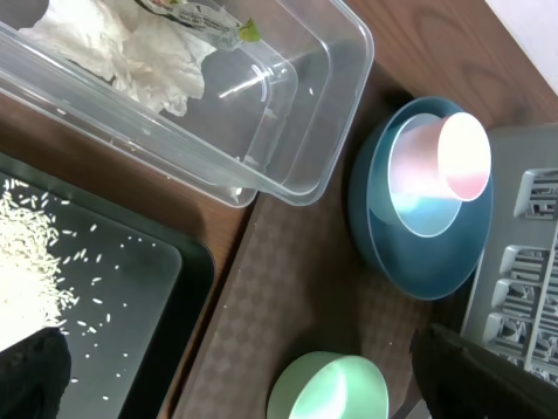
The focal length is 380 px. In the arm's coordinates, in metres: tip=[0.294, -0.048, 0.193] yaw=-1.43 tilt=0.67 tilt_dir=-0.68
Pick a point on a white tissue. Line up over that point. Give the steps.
White tissue: pixel (124, 42)
Where the gripper would land: (93, 253)
Error right in the picture ~ 0.011 m
Error up in the picture ~ 0.137 m
Picture right, in the arm's axes = (cos(yaw), sin(yaw)) = (cos(-1.43), sin(-1.43)) = (0.140, -0.990)
Picture up, in the arm's axes = (-sin(yaw), cos(yaw)) = (0.990, 0.140)
Move = error right * picture right + error up * picture up = 0.011 * (0.140, -0.990) + 0.137 * (0.990, 0.140) = (0.137, 0.008) m
Target = tip + move = (0.294, -0.048) + (0.137, 0.008) = (0.431, -0.040) m
Distance to move = sqrt(0.137**2 + 0.008**2) = 0.137 m
Already lined up (within 0.02 m)? 0.137 >= 0.02, so no
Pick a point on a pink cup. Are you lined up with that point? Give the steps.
Pink cup: pixel (441, 162)
Where the gripper would land: (93, 253)
Error right in the picture ~ 0.255 m
Error up in the picture ~ 0.072 m
Picture right, in the arm's axes = (cos(yaw), sin(yaw)) = (cos(-1.43), sin(-1.43)) = (0.140, -0.990)
Picture up, in the arm's axes = (-sin(yaw), cos(yaw)) = (0.990, 0.140)
Move = error right * picture right + error up * picture up = 0.255 * (0.140, -0.990) + 0.072 * (0.990, 0.140) = (0.107, -0.242) m
Target = tip + move = (0.294, -0.048) + (0.107, -0.242) = (0.401, -0.290) m
Distance to move = sqrt(0.107**2 + (-0.242)**2) = 0.265 m
Lined up (within 0.02 m)? 0.265 >= 0.02, so no
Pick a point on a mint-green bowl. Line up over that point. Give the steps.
Mint-green bowl: pixel (330, 387)
Where the gripper would land: (93, 253)
Error right in the picture ~ 0.222 m
Error up in the picture ~ -0.146 m
Picture right, in the arm's axes = (cos(yaw), sin(yaw)) = (cos(-1.43), sin(-1.43)) = (0.140, -0.990)
Picture up, in the arm's axes = (-sin(yaw), cos(yaw)) = (0.990, 0.140)
Move = error right * picture right + error up * picture up = 0.222 * (0.140, -0.990) + (-0.146) * (0.990, 0.140) = (-0.113, -0.240) m
Target = tip + move = (0.294, -0.048) + (-0.113, -0.240) = (0.181, -0.288) m
Distance to move = sqrt((-0.113)**2 + (-0.240)**2) = 0.265 m
Already lined up (within 0.02 m)? 0.265 >= 0.02, so no
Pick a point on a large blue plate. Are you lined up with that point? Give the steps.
Large blue plate: pixel (428, 265)
Where the gripper would land: (93, 253)
Error right in the picture ~ 0.341 m
Error up in the picture ~ -0.028 m
Picture right, in the arm's axes = (cos(yaw), sin(yaw)) = (cos(-1.43), sin(-1.43)) = (0.140, -0.990)
Picture up, in the arm's axes = (-sin(yaw), cos(yaw)) = (0.990, 0.140)
Move = error right * picture right + error up * picture up = 0.341 * (0.140, -0.990) + (-0.028) * (0.990, 0.140) = (0.020, -0.342) m
Target = tip + move = (0.294, -0.048) + (0.020, -0.342) = (0.314, -0.390) m
Distance to move = sqrt(0.020**2 + (-0.342)**2) = 0.343 m
Lined up (within 0.02 m)? 0.343 >= 0.02, so no
